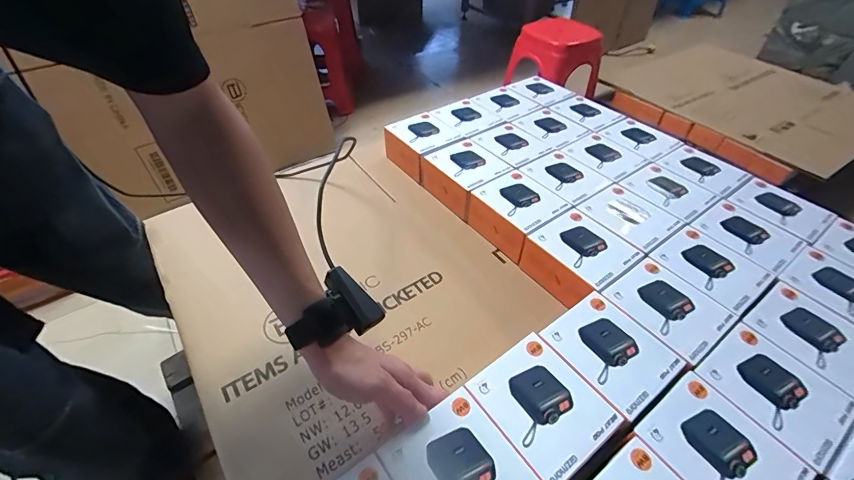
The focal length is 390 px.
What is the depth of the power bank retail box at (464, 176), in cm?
64.7
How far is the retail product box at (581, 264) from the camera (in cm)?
52.8
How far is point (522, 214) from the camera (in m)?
0.557
